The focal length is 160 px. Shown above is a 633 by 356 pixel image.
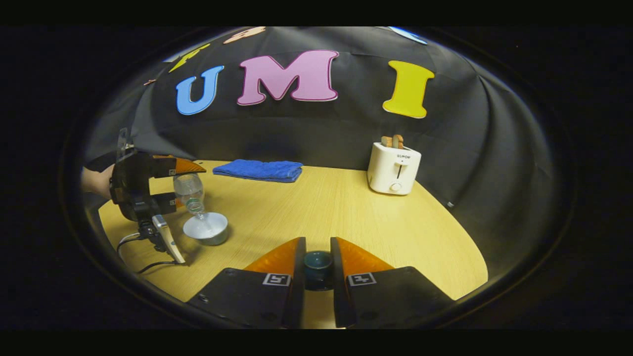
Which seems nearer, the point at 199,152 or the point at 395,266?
the point at 395,266

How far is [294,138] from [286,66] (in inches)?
12.81

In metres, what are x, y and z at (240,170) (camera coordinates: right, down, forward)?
(-0.285, -0.049, 0.533)

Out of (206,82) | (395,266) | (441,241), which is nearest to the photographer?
(395,266)

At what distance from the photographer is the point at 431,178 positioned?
58.4cm

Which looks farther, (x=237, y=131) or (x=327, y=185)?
(x=237, y=131)

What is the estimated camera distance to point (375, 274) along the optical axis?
0.070m

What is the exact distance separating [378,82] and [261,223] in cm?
58.8

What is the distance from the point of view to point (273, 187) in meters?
0.466

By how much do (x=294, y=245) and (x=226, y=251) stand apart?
17.3 cm

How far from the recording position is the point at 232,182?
1.571ft

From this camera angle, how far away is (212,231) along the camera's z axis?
203 millimetres

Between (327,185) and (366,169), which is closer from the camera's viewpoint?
(327,185)

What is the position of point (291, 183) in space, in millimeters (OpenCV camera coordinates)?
(-85, 6, 500)

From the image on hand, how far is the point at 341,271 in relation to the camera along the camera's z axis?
8.3cm

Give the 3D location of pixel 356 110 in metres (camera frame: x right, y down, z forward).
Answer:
(0.137, -0.286, 0.489)

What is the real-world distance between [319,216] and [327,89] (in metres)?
0.463

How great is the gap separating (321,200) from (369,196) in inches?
5.52

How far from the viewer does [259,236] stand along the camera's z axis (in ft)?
0.852

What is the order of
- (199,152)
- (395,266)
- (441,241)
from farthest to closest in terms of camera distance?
1. (199,152)
2. (441,241)
3. (395,266)

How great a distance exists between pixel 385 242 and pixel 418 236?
0.081 meters

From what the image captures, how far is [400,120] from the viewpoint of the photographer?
47.9 cm

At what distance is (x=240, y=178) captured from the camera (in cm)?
51.7
